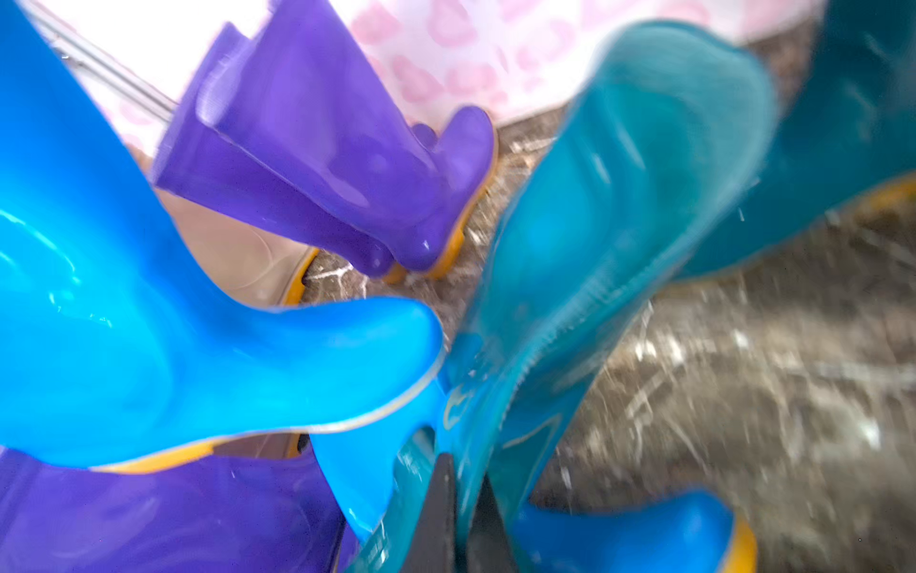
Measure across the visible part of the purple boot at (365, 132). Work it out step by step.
Physical size ≈ 25.7 cm
Edge pixels: (248, 48), (471, 208)
Size in pixels = √((471 - 248)² + (208 - 48)²) = 274 px
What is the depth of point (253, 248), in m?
0.509
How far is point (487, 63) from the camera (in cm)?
42.9
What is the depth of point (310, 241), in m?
0.346
